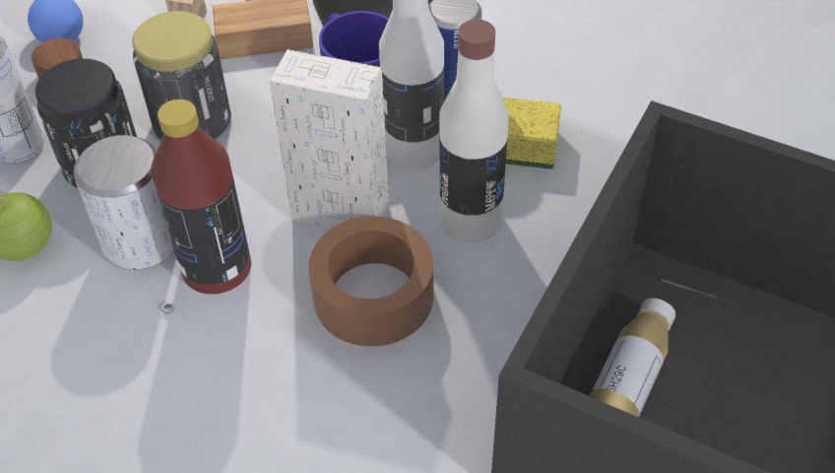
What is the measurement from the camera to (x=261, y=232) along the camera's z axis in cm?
104.1

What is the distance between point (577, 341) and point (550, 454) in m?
0.17

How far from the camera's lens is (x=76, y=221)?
1.05 metres

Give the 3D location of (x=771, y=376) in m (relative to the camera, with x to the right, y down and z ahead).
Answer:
(0.301, 0.119, 0.925)

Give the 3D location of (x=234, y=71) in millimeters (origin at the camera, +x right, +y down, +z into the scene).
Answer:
(-199, -180, 1186)

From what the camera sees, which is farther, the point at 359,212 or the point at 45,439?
the point at 359,212

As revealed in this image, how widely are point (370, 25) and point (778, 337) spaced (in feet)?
1.63

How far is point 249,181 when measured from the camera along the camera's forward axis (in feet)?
3.55

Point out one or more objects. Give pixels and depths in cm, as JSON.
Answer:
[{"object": "block", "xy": [261, 27], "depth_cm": 117.7}]

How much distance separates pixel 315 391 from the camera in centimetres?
92.7

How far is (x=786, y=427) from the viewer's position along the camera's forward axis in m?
0.90

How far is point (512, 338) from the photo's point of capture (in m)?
0.96

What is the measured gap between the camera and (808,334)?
952mm

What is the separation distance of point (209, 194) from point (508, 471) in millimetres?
329

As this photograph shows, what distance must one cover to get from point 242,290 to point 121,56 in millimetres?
365

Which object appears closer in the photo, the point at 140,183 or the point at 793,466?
the point at 793,466

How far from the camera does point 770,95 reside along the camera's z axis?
3.771ft

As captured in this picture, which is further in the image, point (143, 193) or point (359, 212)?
point (359, 212)
